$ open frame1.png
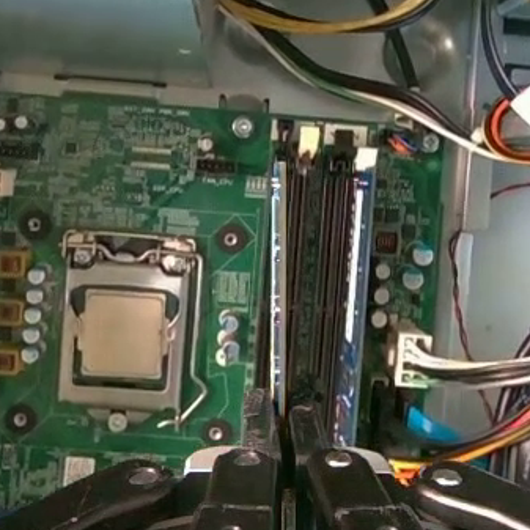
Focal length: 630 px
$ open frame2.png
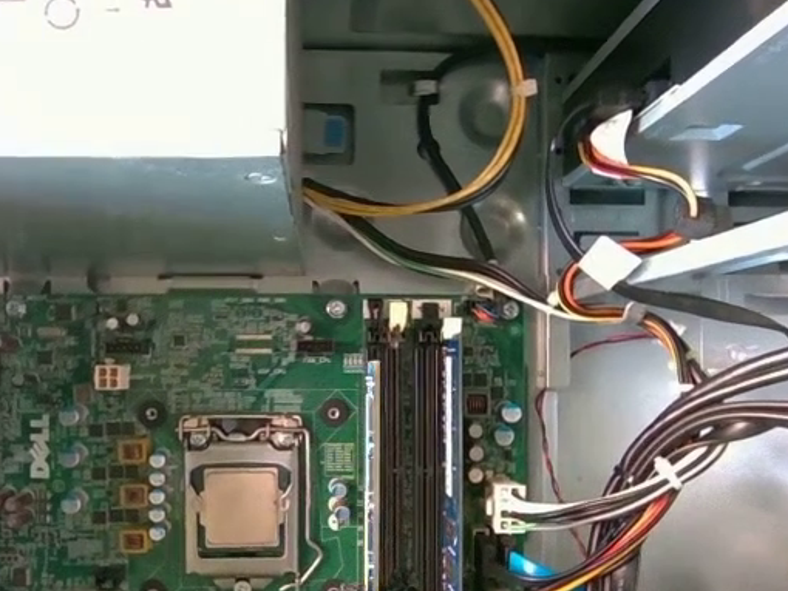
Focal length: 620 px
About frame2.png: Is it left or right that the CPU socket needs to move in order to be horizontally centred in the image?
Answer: right
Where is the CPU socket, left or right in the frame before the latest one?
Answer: left
